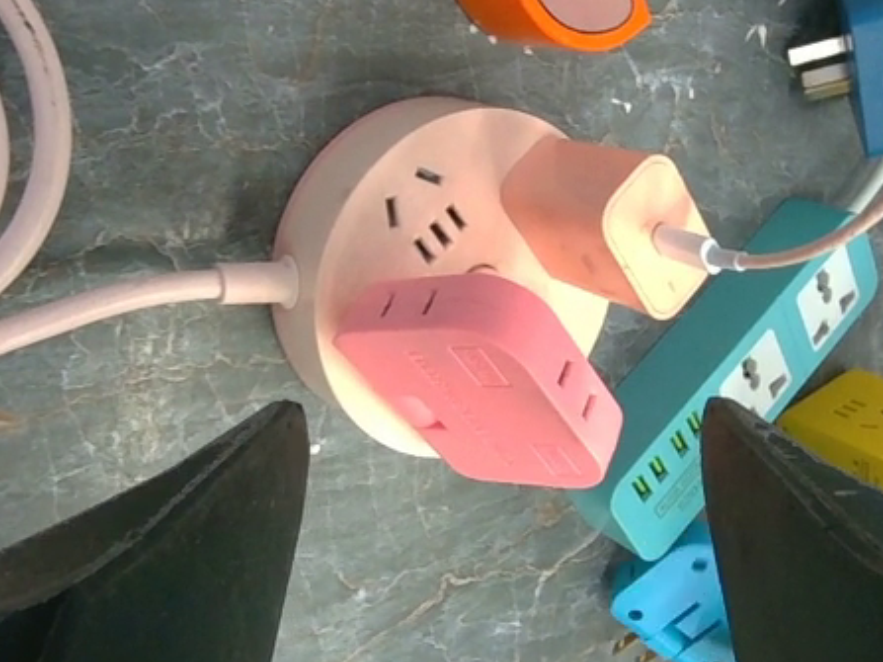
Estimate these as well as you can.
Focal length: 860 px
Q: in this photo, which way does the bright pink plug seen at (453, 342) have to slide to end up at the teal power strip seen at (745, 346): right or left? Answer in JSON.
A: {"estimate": "right"}
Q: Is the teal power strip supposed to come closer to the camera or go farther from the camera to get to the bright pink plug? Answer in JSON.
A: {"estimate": "closer"}
